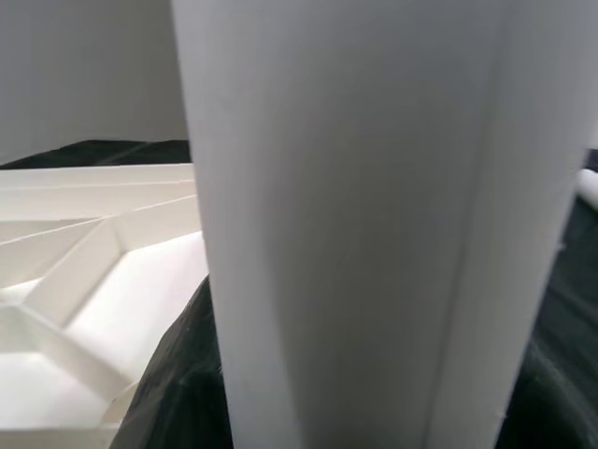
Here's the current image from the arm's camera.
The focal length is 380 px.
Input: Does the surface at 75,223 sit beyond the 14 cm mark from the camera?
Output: yep
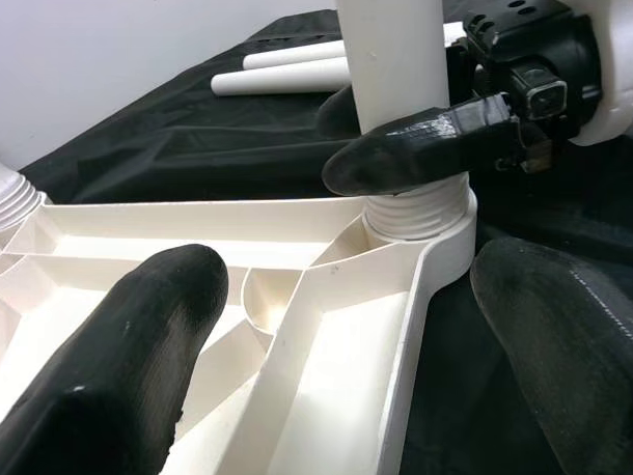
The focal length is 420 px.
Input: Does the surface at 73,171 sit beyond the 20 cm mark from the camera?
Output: yep
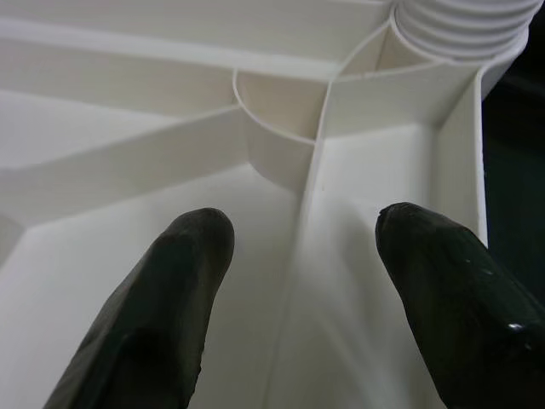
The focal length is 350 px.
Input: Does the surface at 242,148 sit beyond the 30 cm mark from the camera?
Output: nope
